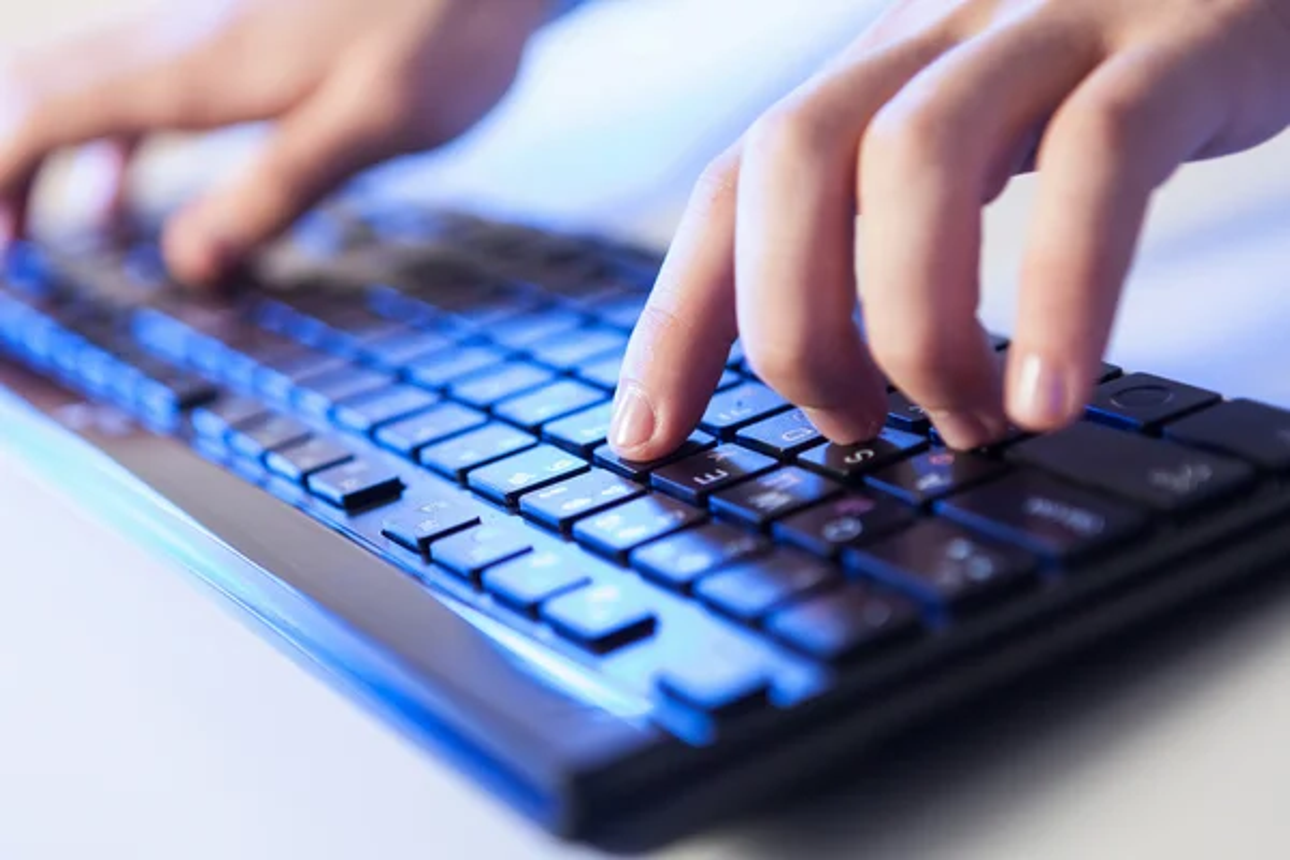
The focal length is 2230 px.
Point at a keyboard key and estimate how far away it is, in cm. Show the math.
Pixel: (1136, 467)
Edge pixels: (1013, 448), (1248, 484)
Apparent span = sqrt((1248 - 1013)**2 + (484 - 448)**2) = 238 px
Physical span ~ 2.9 cm
Distance = focal length * physical span / apparent span = 2230 * 2.9 / 238 = 27.2 cm
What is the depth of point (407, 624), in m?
0.271
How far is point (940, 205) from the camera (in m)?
0.279
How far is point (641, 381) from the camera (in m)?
0.306
